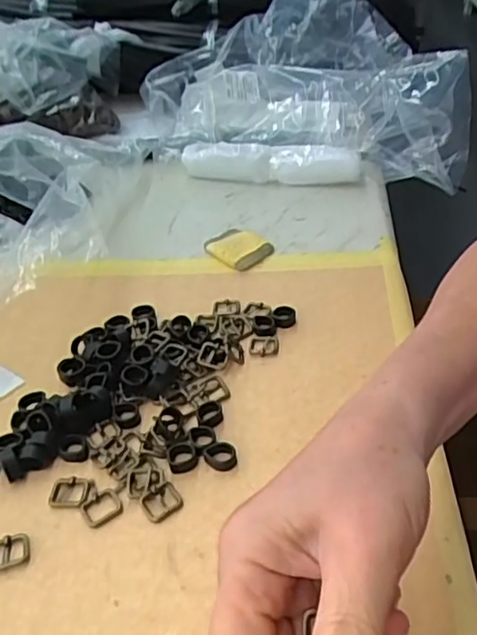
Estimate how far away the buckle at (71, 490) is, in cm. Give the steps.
Edge pixels: (51, 490), (92, 490)
True size ≈ 2.5 cm
Size in pixels = 92 - 51 = 41 px
Focal length ≈ 610 px
Depth = focal length * true size / size in pixels = 610 * 2.5 / 41 = 37.2 cm
